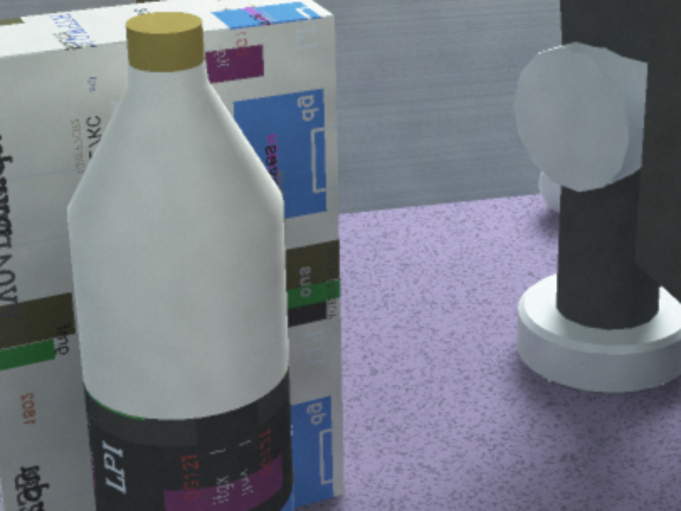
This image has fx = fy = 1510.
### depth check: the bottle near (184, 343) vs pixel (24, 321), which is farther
pixel (24, 321)

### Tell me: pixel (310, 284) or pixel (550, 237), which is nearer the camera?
pixel (310, 284)

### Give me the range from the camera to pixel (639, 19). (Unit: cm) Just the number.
85.5

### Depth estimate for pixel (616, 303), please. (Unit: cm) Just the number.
93.0

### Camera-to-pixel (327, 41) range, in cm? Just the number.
73.1

